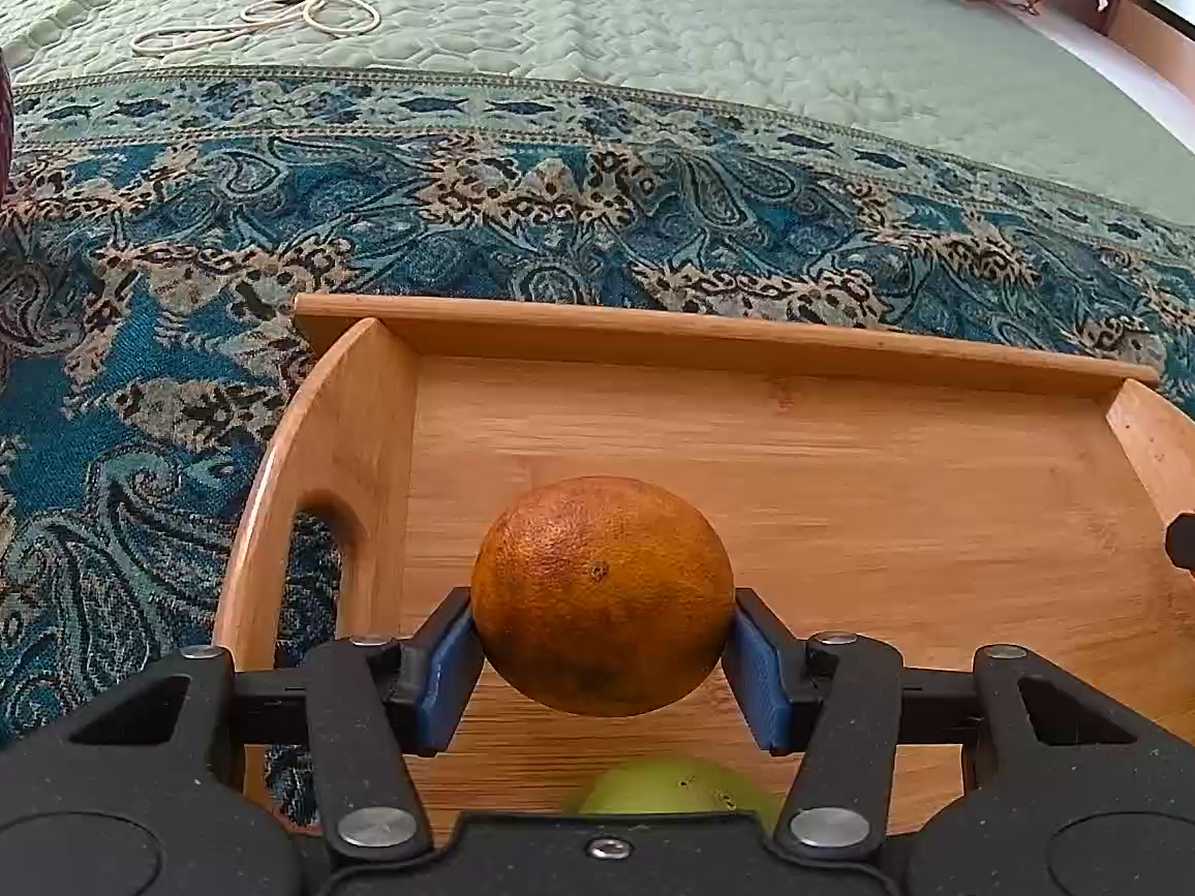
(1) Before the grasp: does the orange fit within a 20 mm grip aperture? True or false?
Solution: false
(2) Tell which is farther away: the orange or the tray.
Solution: tray
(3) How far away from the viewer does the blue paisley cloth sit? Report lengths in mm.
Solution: 217
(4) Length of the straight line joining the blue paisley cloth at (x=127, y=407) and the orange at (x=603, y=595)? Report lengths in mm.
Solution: 185
